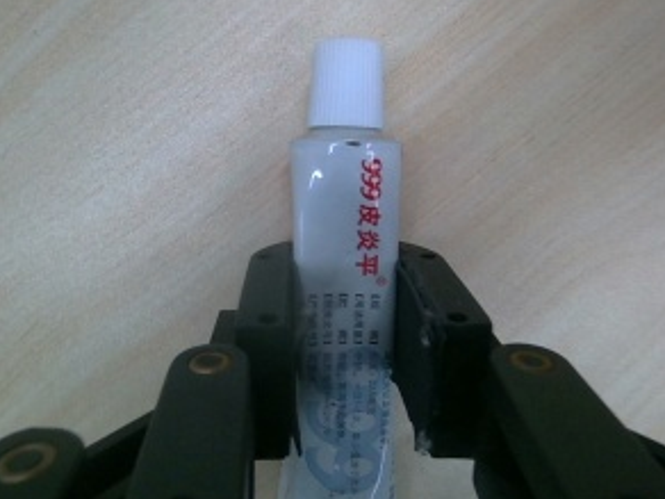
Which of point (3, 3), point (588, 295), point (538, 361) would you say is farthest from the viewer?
point (588, 295)

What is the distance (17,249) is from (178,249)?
3.6 centimetres

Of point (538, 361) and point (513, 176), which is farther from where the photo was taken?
point (513, 176)

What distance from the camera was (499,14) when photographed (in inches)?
4.38

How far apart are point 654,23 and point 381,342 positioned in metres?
0.096

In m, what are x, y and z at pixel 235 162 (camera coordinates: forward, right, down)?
(0.108, -0.022, -0.019)

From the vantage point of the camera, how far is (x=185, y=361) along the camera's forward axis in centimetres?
6.8

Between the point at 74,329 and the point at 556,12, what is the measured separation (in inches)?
5.10

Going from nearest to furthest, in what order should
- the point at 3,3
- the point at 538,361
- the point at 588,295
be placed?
1. the point at 538,361
2. the point at 3,3
3. the point at 588,295

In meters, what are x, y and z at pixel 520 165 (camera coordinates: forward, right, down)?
(0.116, 0.043, -0.019)

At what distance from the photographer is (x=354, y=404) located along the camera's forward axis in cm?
8.7

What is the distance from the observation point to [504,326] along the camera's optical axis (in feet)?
0.398

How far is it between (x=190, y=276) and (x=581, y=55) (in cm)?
10.1

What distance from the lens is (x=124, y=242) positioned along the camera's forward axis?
0.108 m

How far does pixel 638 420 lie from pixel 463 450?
0.254 ft

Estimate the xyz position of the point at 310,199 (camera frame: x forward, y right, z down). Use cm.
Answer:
(8.5, -0.4, -0.9)

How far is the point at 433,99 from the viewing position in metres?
0.112

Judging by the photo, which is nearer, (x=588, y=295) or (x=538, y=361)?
(x=538, y=361)

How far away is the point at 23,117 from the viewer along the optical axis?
10.2 centimetres

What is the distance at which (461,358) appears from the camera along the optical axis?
73 mm

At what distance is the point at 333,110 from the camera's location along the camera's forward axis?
87 mm

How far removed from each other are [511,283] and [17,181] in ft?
0.377

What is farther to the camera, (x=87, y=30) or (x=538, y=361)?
(x=87, y=30)
